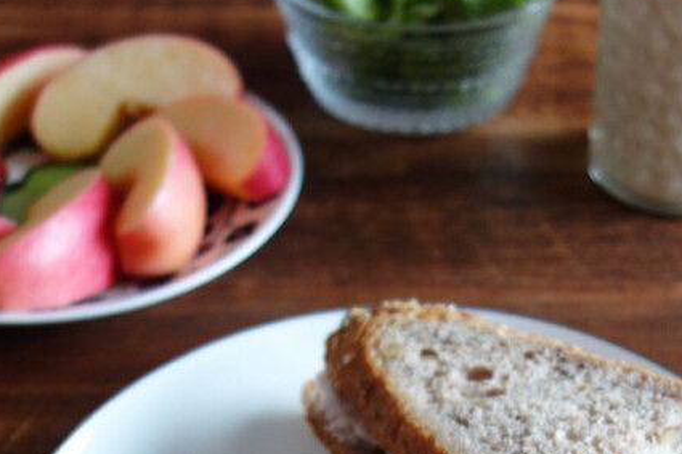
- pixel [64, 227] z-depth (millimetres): 547
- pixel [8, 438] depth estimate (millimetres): 527
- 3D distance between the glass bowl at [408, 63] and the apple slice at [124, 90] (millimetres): 93
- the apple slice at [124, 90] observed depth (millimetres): 624
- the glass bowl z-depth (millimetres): 624
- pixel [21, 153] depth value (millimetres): 629
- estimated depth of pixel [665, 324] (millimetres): 571
